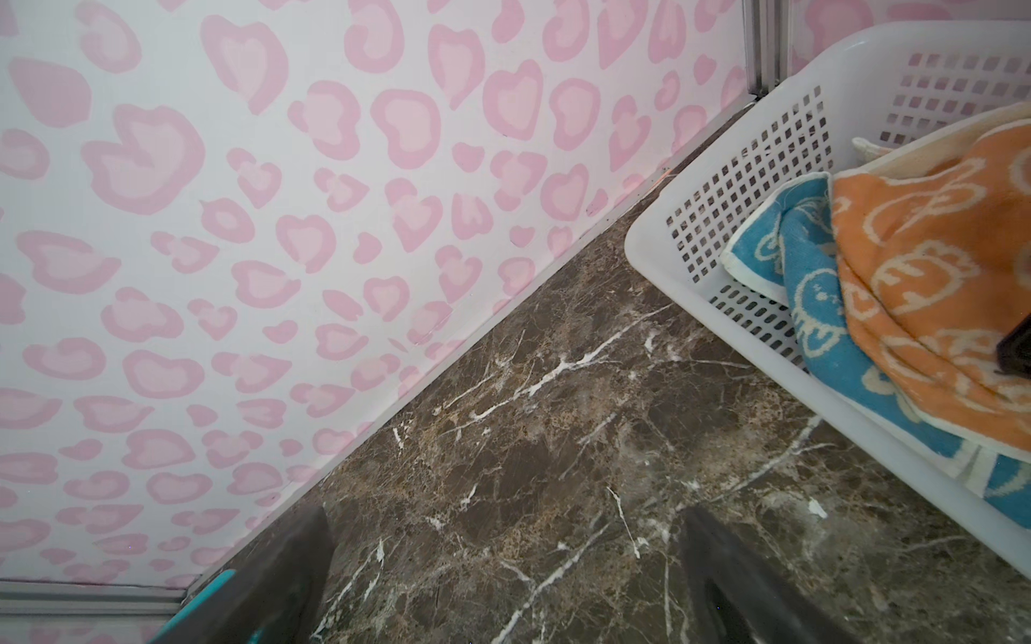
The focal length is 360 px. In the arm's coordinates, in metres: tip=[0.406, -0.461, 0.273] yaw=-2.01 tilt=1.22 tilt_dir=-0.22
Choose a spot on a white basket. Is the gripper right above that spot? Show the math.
White basket: pixel (697, 184)
Spot straight below the gripper: (674, 599)
Offset right in the picture ≈ 0.118 m
Offset up in the picture ≈ 0.269 m
Picture right, in the arm's axes = (cos(yaw), sin(yaw)) = (cos(-2.01), sin(-2.01)) = (-0.425, -0.905)
Picture up, in the arm's axes = (-sin(yaw), cos(yaw)) = (0.905, -0.425)
Move = offset right × picture right + offset up × picture up = 0.118 × (-0.425, -0.905) + 0.269 × (0.905, -0.425) = (0.193, -0.221) m
Goal = tip + move = (0.406, -0.461) + (0.193, -0.221) = (0.599, -0.682) m
Length of the move = √(0.193² + (-0.221)²) = 0.293 m
Lined up (within 0.02 m)? 0.293 ≥ 0.02, so no
